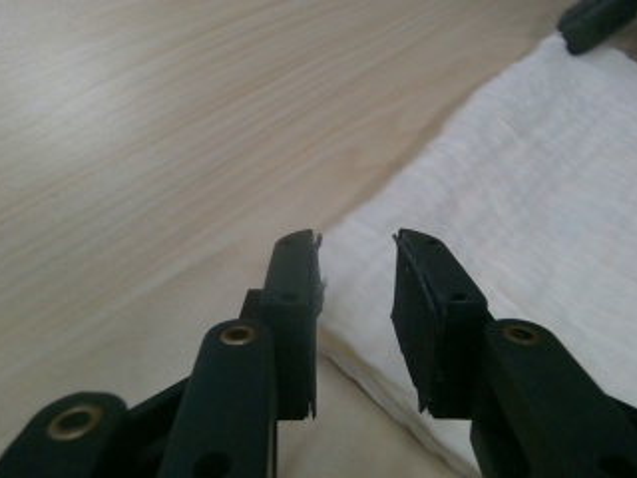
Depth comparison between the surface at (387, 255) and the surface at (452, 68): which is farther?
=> the surface at (452, 68)
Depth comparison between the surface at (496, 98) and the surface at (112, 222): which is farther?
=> the surface at (496, 98)
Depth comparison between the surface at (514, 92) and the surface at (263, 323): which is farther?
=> the surface at (514, 92)
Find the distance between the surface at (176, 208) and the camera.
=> 17.0 centimetres
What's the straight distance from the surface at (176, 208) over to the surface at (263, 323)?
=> 11.1 centimetres
